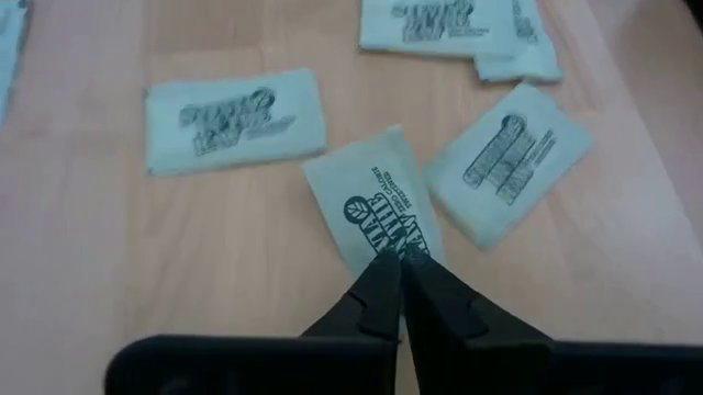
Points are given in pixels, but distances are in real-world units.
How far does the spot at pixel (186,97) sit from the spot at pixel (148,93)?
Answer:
Around 13mm
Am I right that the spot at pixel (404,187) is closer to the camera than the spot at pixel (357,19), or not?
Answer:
Yes
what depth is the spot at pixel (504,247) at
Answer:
Around 109mm
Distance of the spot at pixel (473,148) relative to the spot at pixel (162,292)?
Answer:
Around 106mm
